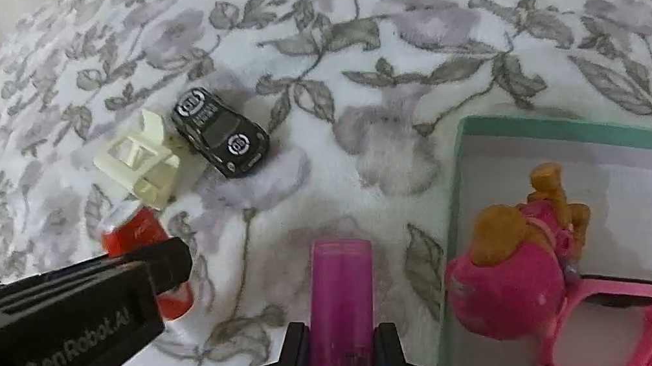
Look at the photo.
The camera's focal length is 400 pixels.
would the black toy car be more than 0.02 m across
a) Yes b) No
a
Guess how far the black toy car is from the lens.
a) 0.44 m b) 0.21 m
b
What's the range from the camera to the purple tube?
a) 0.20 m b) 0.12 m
b
